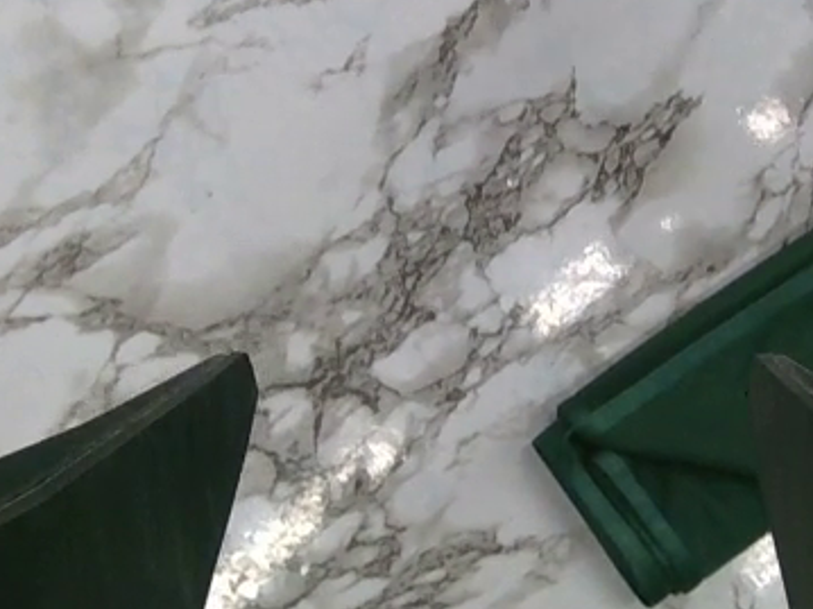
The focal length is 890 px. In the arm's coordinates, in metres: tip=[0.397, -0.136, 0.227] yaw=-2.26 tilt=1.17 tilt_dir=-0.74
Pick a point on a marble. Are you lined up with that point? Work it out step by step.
Marble: pixel (386, 53)
Spot straight below the gripper: (462, 465)
Error right in the image ≈ -0.037 m
Error up in the image ≈ 0.173 m
Image right, in the arm's axes = (cos(yaw), sin(yaw)) = (cos(-2.26), sin(-2.26)) = (-0.636, -0.772)
Image up, in the arm's axes = (-sin(yaw), cos(yaw)) = (0.772, -0.636)
Move = error right · image right + error up · image up = -0.037 · (-0.636, -0.772) + 0.173 · (0.772, -0.636) = (0.157, -0.081) m
Goal = tip + move = (0.397, -0.136) + (0.157, -0.081) = (0.554, -0.217) m
Distance to move = √(0.157² + (-0.081)²) = 0.177 m
Lined up (within 0.02 m)? 0.177 ≥ 0.02, so no
